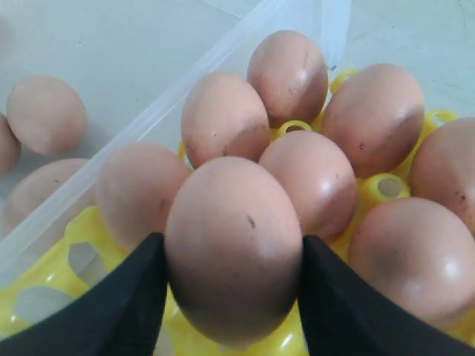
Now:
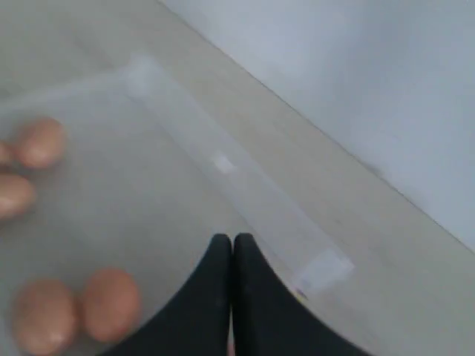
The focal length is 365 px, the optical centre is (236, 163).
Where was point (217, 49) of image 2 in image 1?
out of view
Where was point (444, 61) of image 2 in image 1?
out of view
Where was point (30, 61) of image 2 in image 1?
out of view
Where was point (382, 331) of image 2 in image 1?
[442, 70]
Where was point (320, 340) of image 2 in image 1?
on the gripper
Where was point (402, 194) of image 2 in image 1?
out of view
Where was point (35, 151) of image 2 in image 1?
out of view
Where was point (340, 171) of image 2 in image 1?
out of view
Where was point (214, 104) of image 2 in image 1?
out of view
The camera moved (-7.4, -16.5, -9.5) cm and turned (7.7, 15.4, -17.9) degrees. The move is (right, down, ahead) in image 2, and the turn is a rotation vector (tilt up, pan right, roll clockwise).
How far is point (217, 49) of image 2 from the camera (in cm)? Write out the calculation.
Match in image 1: out of view, so can't triangulate
Depth by eye ≈ 64.0 cm
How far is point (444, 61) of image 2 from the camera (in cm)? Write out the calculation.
Match in image 1: out of view, so can't triangulate
Depth by eye ≈ 40.3 cm
